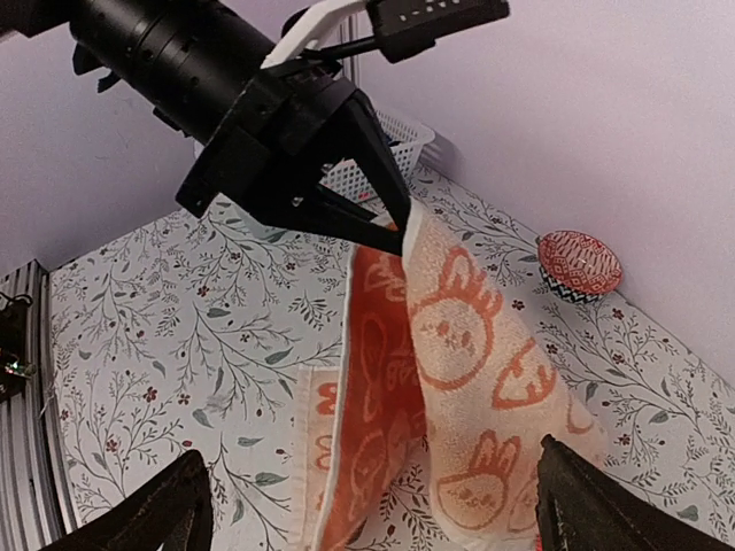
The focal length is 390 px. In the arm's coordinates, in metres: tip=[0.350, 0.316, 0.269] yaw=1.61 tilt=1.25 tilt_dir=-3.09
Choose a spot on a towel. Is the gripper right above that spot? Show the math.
Towel: at (442, 366)
Going straight down, the gripper lands: below the image
Offset right in the image ≈ 0.032 m
Offset up in the image ≈ 0.066 m
Image right, in the arm's axes = (cos(yaw), sin(yaw)) = (cos(1.61), sin(1.61)) = (-0.039, 0.999)
Image up, in the arm's axes = (-sin(yaw), cos(yaw)) = (-0.999, -0.039)
Move = offset right × image right + offset up × image up = 0.032 × (-0.039, 0.999) + 0.066 × (-0.999, -0.039) = (-0.067, 0.029) m
New position = tip + move = (0.350, 0.316) + (-0.067, 0.029) = (0.283, 0.345) m
Distance to move = √((-0.067)² + 0.029²) = 0.073 m
Lined up (within 0.02 m)? 0.073 ≥ 0.02, so no
